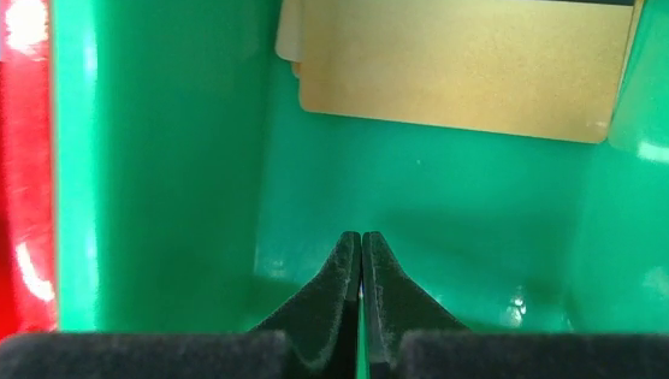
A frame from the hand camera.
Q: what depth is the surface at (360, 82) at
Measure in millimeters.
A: 146 mm
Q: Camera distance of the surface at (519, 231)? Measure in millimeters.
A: 151 mm
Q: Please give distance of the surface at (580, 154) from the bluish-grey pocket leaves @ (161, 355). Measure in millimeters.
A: I can't see the bluish-grey pocket leaves here.
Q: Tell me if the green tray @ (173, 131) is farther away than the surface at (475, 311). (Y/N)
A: N
